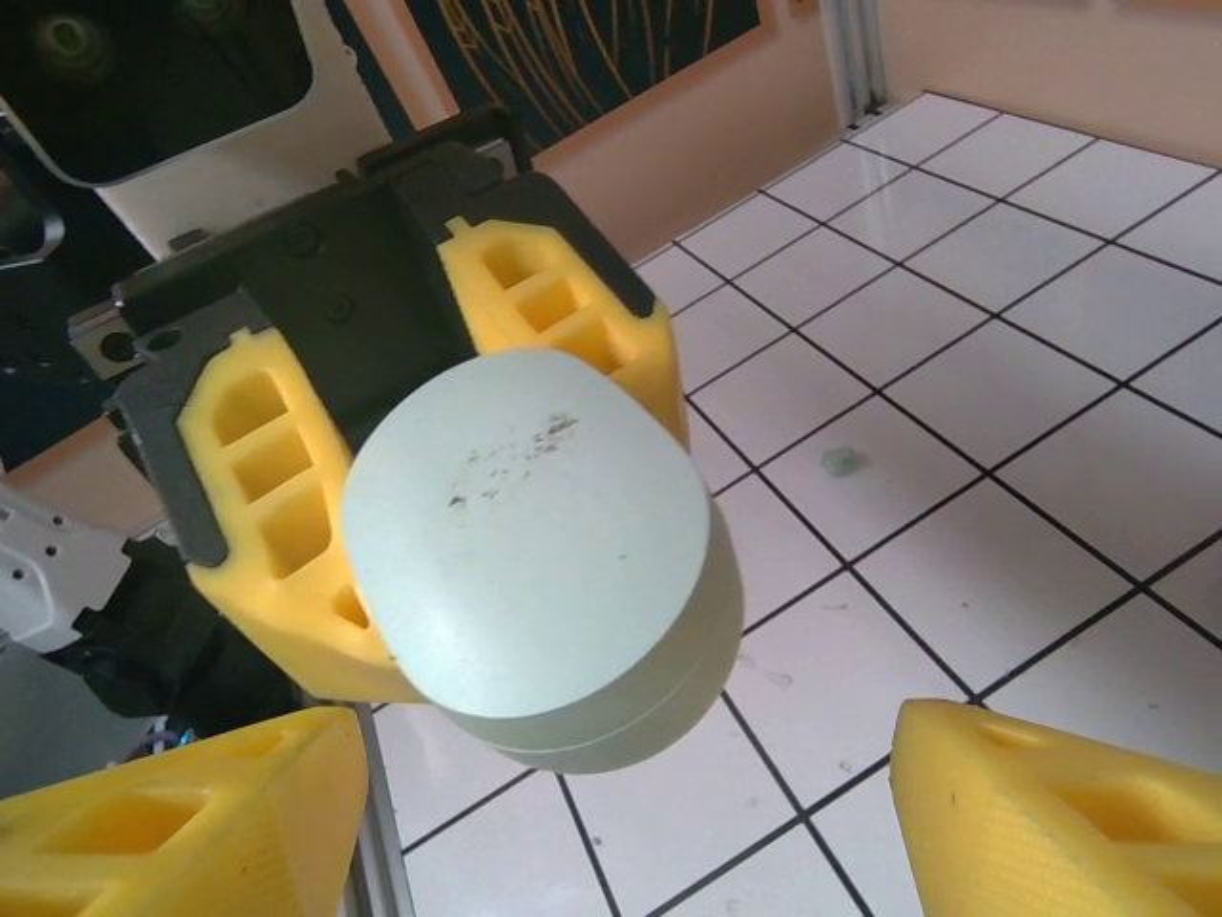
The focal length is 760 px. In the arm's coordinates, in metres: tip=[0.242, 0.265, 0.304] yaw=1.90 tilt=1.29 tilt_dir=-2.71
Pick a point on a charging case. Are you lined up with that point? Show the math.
Charging case: pixel (537, 539)
Going straight down, the gripper lands at: (627, 745)
Gap right in the picture ≈ 0.001 m
Gap up in the picture ≈ 0.008 m
Picture right, in the arm's axes = (cos(yaw), sin(yaw)) = (cos(1.90), sin(1.90)) = (-0.323, 0.946)
Picture up, in the arm's axes = (-sin(yaw), cos(yaw)) = (-0.946, -0.323)
Move = gap right × picture right + gap up × picture up = 0.001 × (-0.323, 0.946) + 0.008 × (-0.946, -0.323) = (-0.008, -0.002) m
New position = tip + move = (0.242, 0.265) + (-0.008, -0.002) = (0.234, 0.263) m
Distance to move = √((-0.008)² + (-0.002)²) = 0.008 m
Lined up (within 0.02 m)? 0.008 < 0.02, so yes
